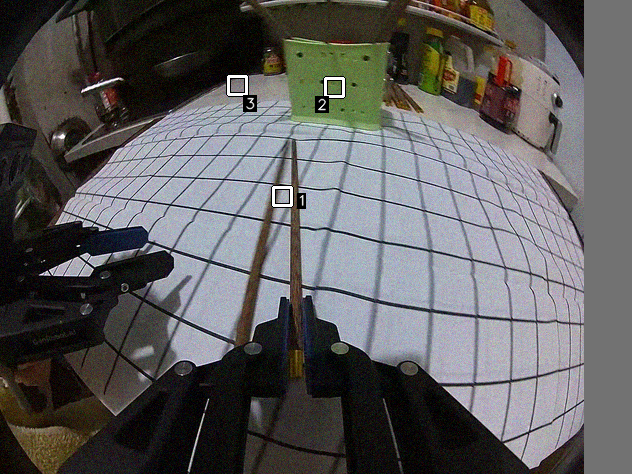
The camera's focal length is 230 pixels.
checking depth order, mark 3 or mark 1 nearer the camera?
mark 1
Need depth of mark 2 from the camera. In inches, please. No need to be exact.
10 inches
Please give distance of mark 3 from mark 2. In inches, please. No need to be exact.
20 inches
